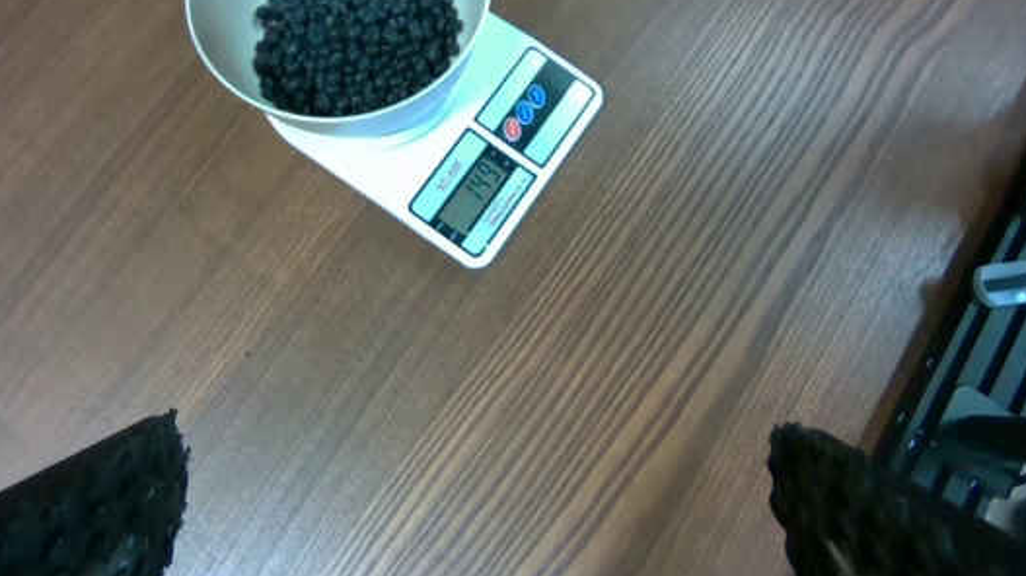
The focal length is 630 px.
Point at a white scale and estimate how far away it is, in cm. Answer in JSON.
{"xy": [458, 174], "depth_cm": 40.4}
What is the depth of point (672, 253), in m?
0.416
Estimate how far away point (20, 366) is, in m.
0.392
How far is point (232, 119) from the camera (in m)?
0.435
